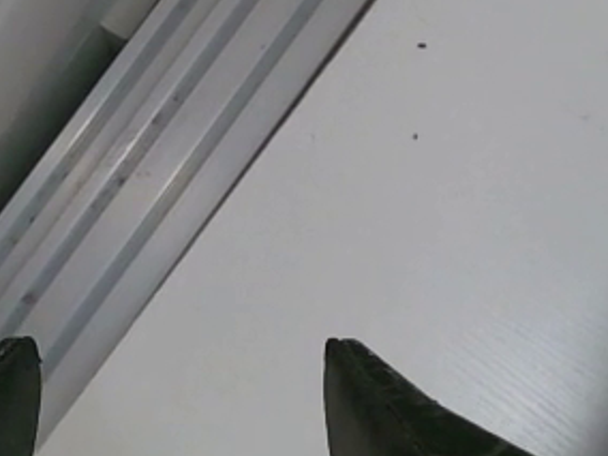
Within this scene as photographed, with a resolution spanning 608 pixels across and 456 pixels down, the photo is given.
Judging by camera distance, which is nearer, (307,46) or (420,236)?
(420,236)

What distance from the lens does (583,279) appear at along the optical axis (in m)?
0.442

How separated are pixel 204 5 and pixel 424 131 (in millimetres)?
147

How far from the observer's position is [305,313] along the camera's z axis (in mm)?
434

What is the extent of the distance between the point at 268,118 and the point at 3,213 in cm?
16.4

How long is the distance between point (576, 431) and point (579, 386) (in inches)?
0.87

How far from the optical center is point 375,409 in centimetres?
10.5

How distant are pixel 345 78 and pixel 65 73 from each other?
0.182 metres

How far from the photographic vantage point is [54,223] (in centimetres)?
46.0

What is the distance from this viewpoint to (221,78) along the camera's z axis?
18.55 inches

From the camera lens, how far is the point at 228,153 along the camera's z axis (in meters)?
0.460

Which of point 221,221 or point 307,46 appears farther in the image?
point 307,46

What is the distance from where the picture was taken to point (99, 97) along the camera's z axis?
48.3 centimetres

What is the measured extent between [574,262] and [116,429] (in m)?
0.249

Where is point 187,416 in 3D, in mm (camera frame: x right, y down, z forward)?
(-60, 96, 422)

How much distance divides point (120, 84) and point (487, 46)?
20.4 cm

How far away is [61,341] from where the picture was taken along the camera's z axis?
0.441 metres

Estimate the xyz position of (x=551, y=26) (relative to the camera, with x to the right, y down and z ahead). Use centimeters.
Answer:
(13.0, -10.6, 46.6)

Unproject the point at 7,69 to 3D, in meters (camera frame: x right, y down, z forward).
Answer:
(-0.162, -0.087, 0.447)

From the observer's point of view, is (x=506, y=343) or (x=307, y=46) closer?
(x=506, y=343)

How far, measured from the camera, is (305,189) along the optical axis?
44.6cm
